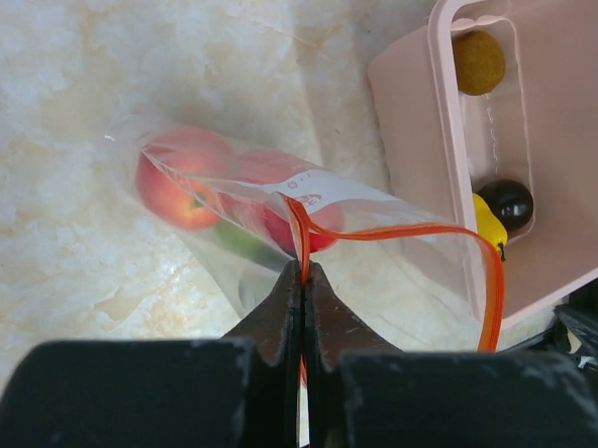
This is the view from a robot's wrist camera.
the point at <532, 51> z-depth: 0.425 m
depth of the point at <596, 218>: 0.427 m
estimated depth of the point at <540, 101>: 0.438 m
